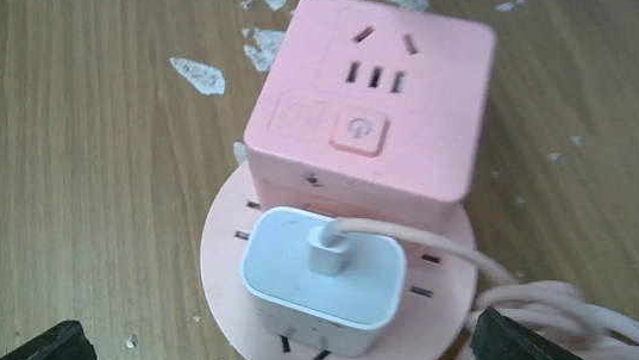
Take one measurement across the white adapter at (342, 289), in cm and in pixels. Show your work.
Actual span ≈ 4.2 cm
Opposite edges: (242, 257), (398, 307)
Span in the image = √((398 - 242)² + (307 - 257)²) = 164 px
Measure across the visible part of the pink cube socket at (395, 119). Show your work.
Actual span ≈ 5.9 cm
Opposite edges: (260, 95), (479, 134)
Span in the image = √((479 - 260)² + (134 - 95)²) = 222 px
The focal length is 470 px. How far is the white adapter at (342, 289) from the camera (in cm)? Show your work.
Distance = focal length × actual span / span in the image = 470 × 4.2 / 164 = 12.0 cm
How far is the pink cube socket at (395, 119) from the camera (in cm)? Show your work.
Distance = focal length × actual span / span in the image = 470 × 5.9 / 222 = 12.5 cm
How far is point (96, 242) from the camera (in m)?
0.208
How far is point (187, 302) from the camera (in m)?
0.195
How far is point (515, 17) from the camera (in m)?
0.245
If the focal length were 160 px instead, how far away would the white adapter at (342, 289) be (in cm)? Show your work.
Distance = focal length × actual span / span in the image = 160 × 4.2 / 164 = 4.1 cm
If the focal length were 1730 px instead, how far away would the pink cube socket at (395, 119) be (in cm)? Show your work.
Distance = focal length × actual span / span in the image = 1730 × 5.9 / 222 = 46.0 cm
